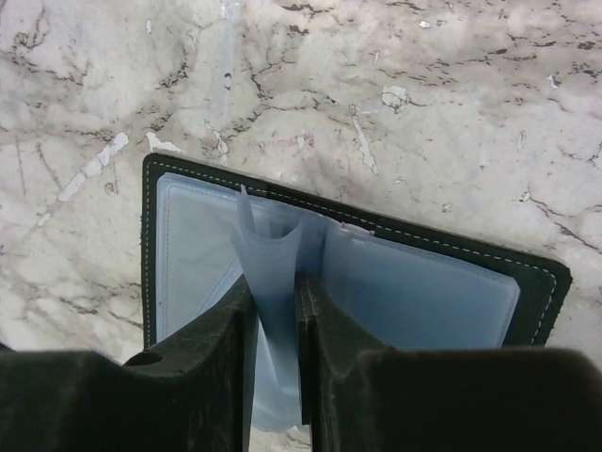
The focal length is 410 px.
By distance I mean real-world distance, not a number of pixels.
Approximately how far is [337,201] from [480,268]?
0.051 m

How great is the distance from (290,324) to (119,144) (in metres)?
0.109

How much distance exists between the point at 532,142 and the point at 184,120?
0.400 ft

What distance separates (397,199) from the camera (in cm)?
13.5

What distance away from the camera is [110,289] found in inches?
8.30

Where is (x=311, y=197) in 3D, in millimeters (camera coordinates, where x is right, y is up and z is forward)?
(4, 10, 147)

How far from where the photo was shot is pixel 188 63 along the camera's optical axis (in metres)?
0.153

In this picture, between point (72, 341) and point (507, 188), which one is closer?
point (507, 188)

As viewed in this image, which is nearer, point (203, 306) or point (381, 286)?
point (381, 286)

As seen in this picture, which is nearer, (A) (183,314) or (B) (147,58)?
(B) (147,58)

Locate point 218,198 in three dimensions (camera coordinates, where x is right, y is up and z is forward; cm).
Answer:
(-3.2, 1.1, 15.8)

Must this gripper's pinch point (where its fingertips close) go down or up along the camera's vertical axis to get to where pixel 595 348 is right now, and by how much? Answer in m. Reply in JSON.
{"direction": "down", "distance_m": 0.018}

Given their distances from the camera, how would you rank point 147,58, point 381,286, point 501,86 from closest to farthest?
1. point 501,86
2. point 381,286
3. point 147,58

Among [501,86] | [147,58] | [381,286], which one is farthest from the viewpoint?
[147,58]

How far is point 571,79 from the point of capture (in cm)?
10.7

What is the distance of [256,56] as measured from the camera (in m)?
0.141

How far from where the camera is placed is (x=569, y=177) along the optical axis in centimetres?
11.3

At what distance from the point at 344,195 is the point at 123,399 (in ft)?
0.373

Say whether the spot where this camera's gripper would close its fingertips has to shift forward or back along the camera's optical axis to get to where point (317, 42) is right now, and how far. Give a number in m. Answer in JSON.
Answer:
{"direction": "back", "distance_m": 0.018}

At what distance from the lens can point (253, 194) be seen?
15.6 centimetres

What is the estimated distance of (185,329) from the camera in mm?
91

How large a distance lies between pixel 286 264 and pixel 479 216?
0.064 meters

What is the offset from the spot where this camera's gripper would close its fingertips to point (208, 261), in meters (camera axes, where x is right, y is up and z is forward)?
(-0.030, 0.005, 0.019)

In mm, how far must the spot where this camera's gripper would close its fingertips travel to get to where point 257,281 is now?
11

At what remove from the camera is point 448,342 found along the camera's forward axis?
0.135 meters

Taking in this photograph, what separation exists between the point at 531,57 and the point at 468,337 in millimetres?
85

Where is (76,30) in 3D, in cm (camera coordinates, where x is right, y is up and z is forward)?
(-9.5, 8.3, 17.1)
